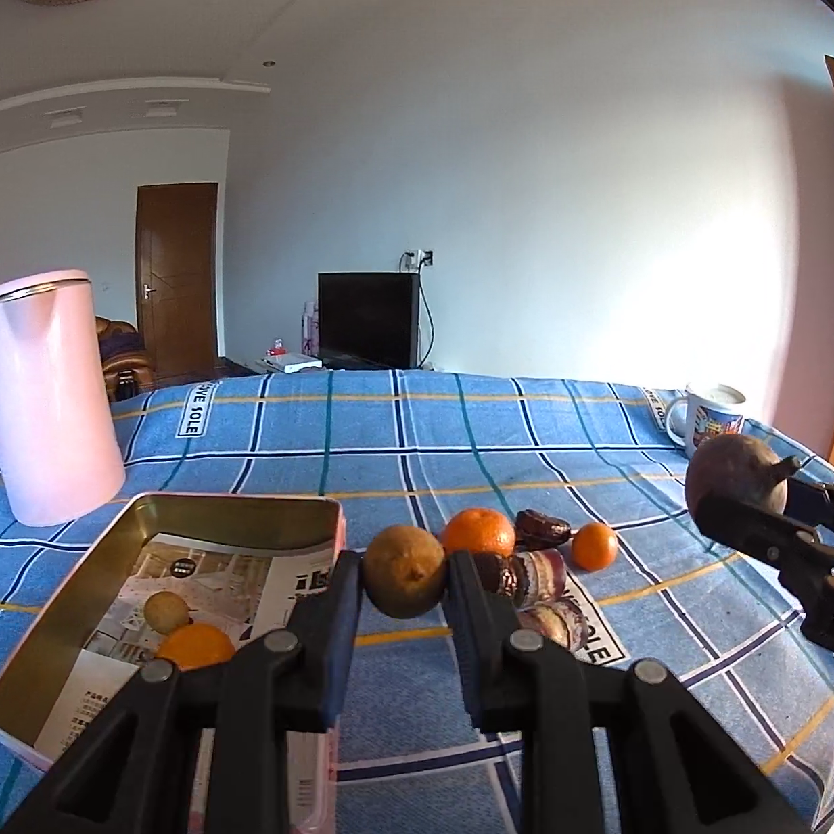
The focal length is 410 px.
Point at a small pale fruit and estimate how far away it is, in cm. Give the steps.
Location: (406, 558)
Edge pixels: (403, 525), (403, 617)
Size in pixels = 617 − 525 = 92 px
Actual size ≈ 2.6 cm
Distance = focal length × actual size / size in pixels = 410 × 2.6 / 92 = 11.6 cm
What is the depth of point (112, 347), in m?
2.636
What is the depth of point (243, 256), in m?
3.239
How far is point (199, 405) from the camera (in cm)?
43.0
